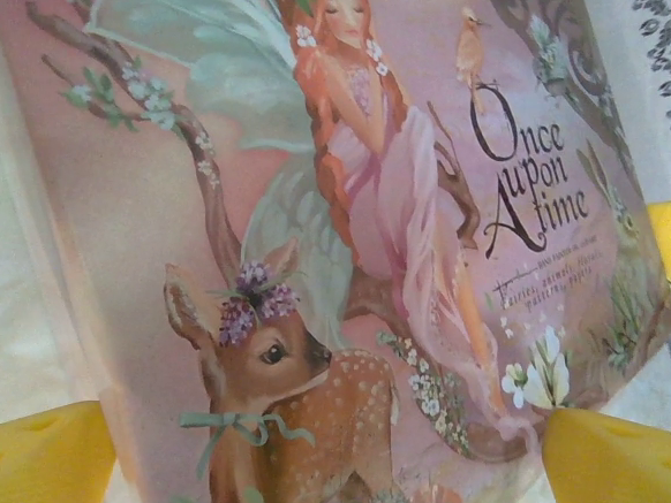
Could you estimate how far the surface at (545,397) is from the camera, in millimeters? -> 140 mm
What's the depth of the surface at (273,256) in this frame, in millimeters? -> 89 mm
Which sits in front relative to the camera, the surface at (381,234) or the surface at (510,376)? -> The surface at (381,234)
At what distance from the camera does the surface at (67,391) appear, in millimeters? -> 137 mm
